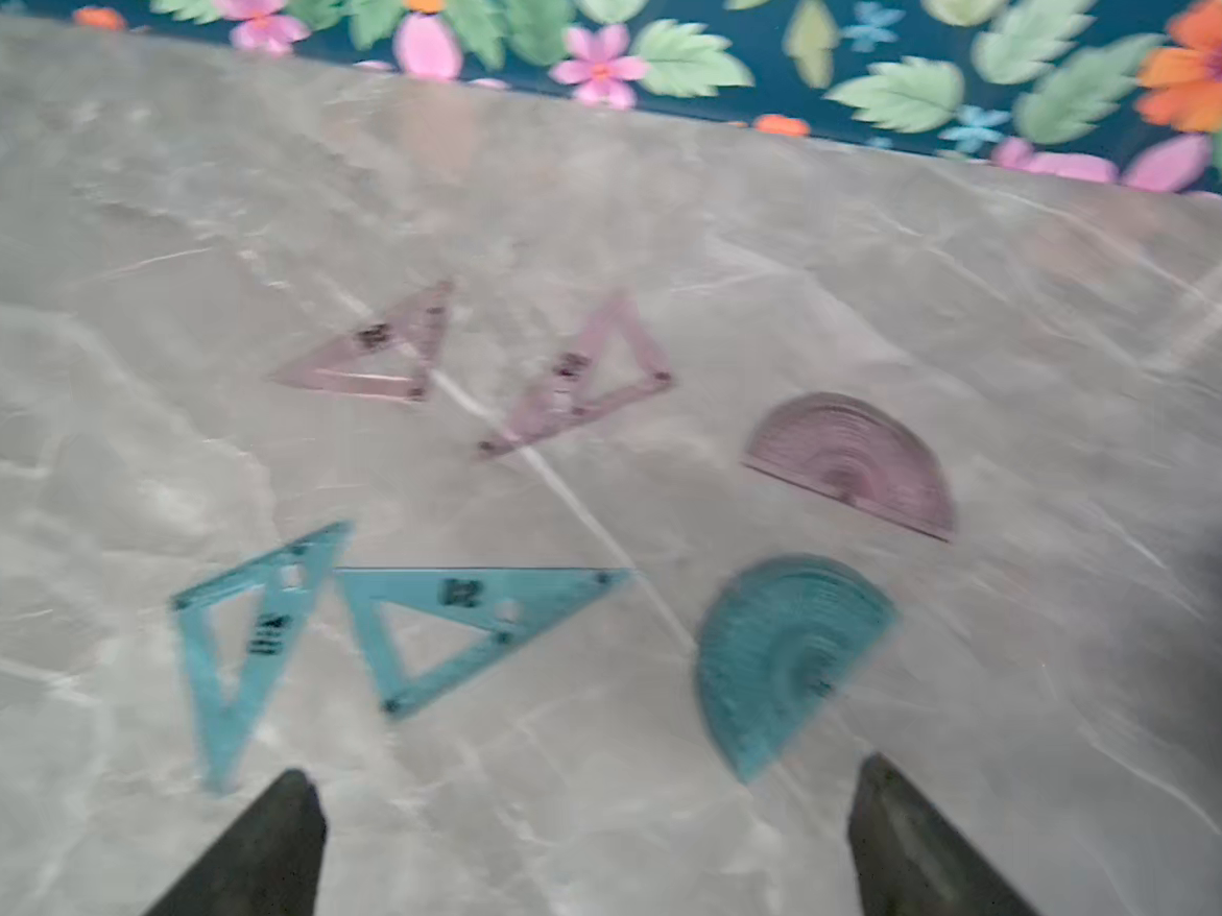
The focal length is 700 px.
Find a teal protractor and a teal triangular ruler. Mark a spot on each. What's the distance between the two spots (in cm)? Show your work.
Teal protractor: pixel (797, 619), depth ≈ 30.2 cm
Teal triangular ruler: pixel (289, 571), depth ≈ 30.3 cm
Difference across the image ≈ 22.0 cm
Depth difference = 30.3 − 30.2 = 0.1 cm
Straight-line distance = √(difference across the image² + depth difference²) = √(22.0² + 0.1²) = 22.0 cm
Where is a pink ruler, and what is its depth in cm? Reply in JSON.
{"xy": [407, 328], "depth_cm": 37.5}
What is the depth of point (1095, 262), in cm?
42.3
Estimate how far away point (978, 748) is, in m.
0.278
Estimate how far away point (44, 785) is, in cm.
25.8
